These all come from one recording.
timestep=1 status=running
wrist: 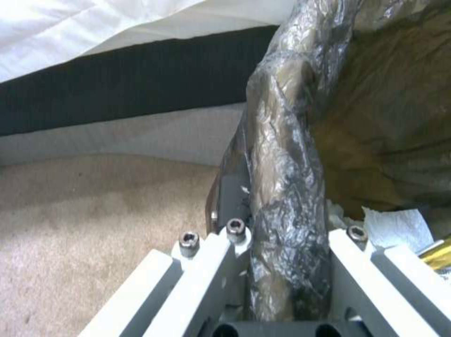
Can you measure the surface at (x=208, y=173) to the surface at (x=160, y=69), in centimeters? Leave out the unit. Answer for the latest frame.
26.6
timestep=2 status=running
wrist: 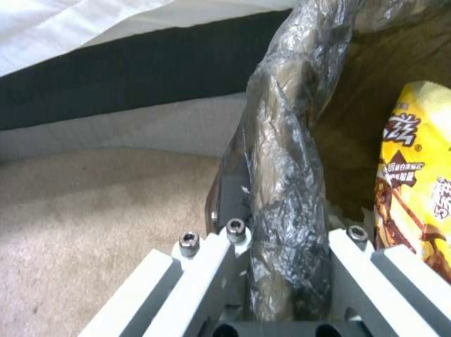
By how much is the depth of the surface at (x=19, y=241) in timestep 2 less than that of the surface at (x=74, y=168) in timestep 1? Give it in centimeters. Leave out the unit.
10.9
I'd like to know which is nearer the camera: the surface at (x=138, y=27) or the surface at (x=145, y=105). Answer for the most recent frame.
surface at (x=138, y=27)
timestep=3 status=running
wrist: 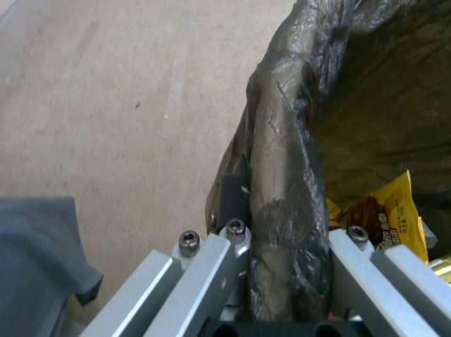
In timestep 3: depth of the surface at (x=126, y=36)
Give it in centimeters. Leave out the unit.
89.0
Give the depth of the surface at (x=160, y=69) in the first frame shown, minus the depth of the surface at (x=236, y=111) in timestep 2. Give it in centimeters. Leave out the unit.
-9.5
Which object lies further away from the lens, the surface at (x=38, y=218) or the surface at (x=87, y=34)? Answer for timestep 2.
surface at (x=38, y=218)
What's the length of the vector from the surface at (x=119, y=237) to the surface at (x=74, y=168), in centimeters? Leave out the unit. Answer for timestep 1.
25.7
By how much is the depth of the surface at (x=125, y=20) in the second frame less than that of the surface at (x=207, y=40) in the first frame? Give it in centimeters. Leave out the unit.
5.3
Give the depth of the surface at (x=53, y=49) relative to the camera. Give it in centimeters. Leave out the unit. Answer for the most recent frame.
85.9
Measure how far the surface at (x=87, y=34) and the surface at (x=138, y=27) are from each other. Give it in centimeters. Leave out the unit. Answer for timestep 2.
7.7
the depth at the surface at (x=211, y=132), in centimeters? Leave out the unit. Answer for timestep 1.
55.7
